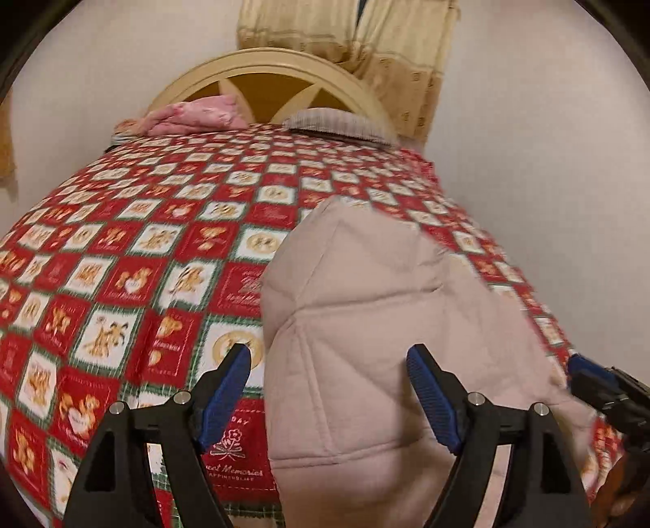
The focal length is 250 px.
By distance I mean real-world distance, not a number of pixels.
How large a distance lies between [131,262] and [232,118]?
44.18 inches

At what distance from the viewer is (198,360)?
0.209m

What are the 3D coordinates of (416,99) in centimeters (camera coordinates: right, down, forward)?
(61.9, -126.3, 133.1)

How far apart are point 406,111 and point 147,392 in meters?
1.919

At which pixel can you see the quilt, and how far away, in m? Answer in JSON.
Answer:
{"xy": [122, 260], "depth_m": 0.274}

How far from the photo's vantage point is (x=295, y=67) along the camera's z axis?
1.130 meters

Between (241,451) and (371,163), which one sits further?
(371,163)

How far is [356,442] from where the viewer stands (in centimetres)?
9.4

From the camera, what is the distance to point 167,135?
0.885 meters

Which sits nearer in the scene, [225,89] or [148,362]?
[148,362]

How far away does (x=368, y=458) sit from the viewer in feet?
0.299

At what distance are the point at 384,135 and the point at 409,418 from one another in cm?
145.7

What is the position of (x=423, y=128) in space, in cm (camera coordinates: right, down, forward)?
(69.7, -111.0, 148.7)

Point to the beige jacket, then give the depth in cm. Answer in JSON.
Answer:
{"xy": [366, 325], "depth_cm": 13.0}

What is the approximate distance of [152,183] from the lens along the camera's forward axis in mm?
477

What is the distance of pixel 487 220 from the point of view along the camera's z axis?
5.071 ft

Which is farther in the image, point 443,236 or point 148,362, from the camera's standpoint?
point 443,236

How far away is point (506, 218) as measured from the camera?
53.63 inches

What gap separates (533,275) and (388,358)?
1628 millimetres
